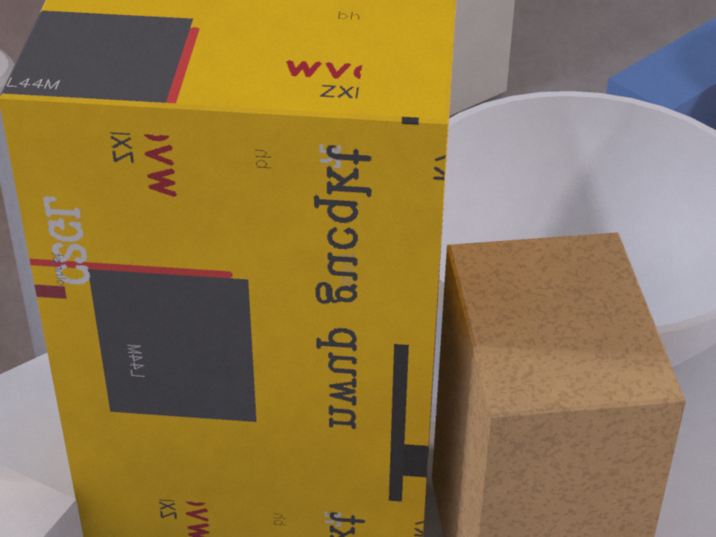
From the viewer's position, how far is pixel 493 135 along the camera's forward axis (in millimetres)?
507

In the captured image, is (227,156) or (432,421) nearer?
(227,156)

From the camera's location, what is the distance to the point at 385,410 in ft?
1.187

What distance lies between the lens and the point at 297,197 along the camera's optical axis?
1.045ft

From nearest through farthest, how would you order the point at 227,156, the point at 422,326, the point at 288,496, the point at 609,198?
the point at 227,156, the point at 422,326, the point at 288,496, the point at 609,198

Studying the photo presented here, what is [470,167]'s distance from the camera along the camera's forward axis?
19.92 inches

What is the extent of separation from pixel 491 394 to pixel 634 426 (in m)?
0.035

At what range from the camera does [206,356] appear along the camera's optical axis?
355 millimetres

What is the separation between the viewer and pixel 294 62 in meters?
0.318

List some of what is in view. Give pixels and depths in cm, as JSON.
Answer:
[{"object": "box", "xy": [550, 393], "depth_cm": 33.3}]

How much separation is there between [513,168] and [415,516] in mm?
167

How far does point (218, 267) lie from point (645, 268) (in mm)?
216

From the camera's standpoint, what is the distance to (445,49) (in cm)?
32.2

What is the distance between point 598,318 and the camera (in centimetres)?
35.2

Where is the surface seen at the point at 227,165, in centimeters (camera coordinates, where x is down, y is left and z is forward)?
(-2.3, 2.9, 31.4)

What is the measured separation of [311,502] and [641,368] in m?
0.102

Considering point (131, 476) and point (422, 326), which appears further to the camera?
point (131, 476)

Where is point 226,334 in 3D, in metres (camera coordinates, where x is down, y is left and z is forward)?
(0.016, 0.032, 0.349)
